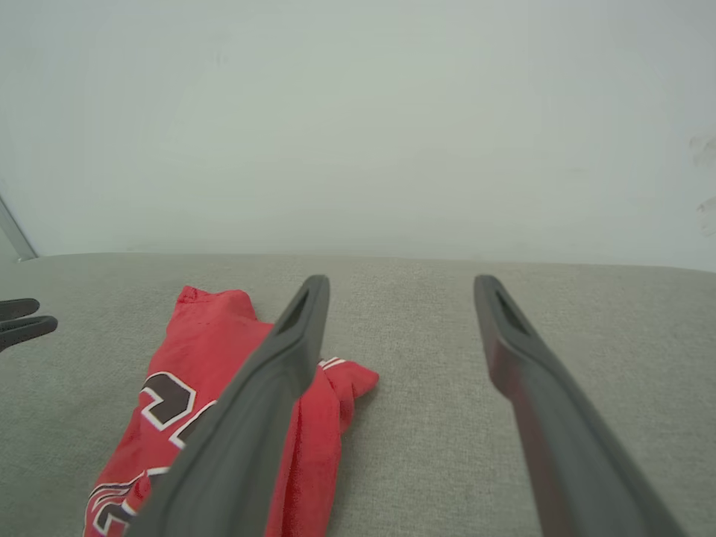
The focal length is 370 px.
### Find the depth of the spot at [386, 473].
Estimated at 22.9 cm.

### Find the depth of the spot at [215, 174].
Estimated at 68.8 cm.

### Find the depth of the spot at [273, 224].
Estimated at 71.1 cm.

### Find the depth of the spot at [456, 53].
Estimated at 48.6 cm.

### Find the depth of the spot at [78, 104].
Estimated at 69.1 cm.

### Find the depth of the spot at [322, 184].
Estimated at 64.1 cm.

